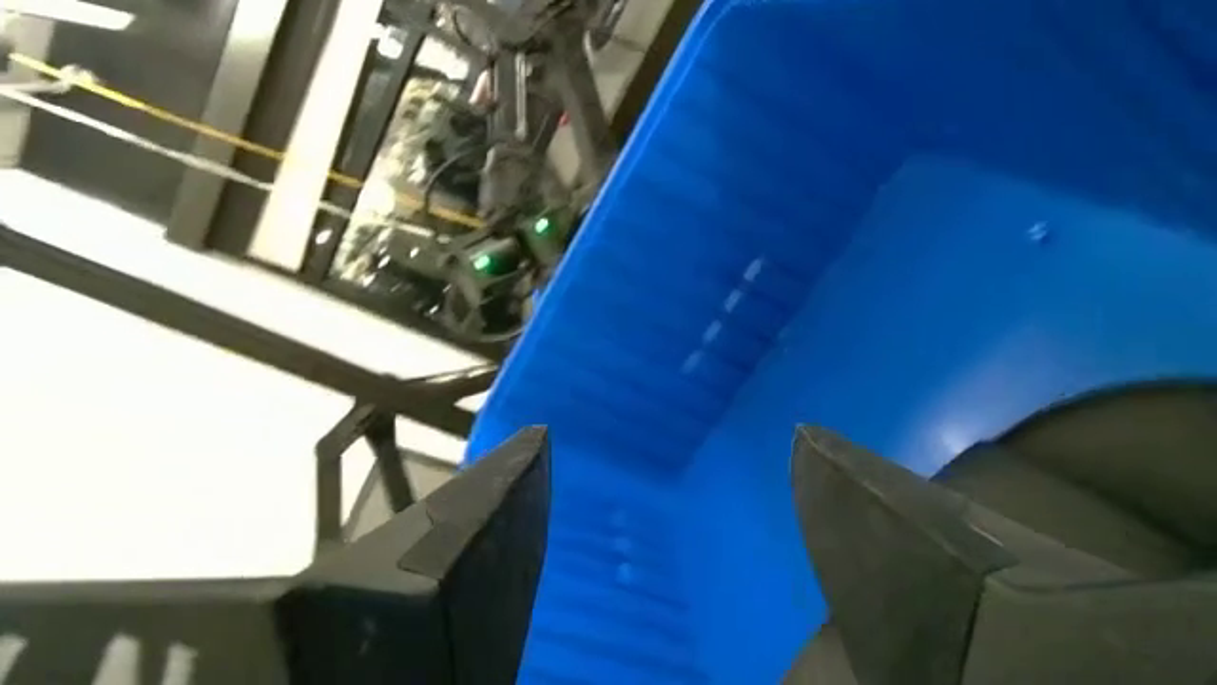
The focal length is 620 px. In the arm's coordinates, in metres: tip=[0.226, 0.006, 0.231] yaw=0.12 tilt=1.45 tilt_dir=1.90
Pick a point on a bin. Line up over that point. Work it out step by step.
Bin: pixel (894, 255)
Where the gripper would land: right of the picture
Gap right in the picture ≈ -0.013 m
Gap up in the picture ≈ 0.341 m
Picture right, in the arm's axes = (cos(yaw), sin(yaw)) = (cos(0.12), sin(0.12)) = (0.993, 0.120)
Picture up, in the arm's axes = (-sin(yaw), cos(yaw)) = (-0.120, 0.993)
Move = gap right × picture right + gap up × picture up = -0.013 × (0.993, 0.120) + 0.341 × (-0.120, 0.993) = (-0.054, 0.337) m
New position = tip + move = (0.226, 0.006) + (-0.054, 0.337) = (0.172, 0.343) m
Distance to move = √((-0.054)² + 0.337²) = 0.341 m
Lined up before moving (within 0.02 m)? 0.341 ≥ 0.02, so no
